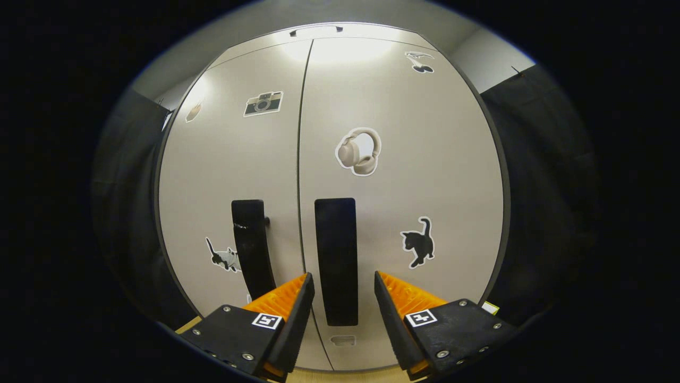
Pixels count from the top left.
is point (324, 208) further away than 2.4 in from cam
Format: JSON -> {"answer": true}
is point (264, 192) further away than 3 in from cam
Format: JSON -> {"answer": true}
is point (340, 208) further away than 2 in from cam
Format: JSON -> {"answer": true}
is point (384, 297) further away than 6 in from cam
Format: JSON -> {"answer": false}
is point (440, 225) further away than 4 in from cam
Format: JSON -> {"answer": true}
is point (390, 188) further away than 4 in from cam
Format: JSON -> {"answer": true}
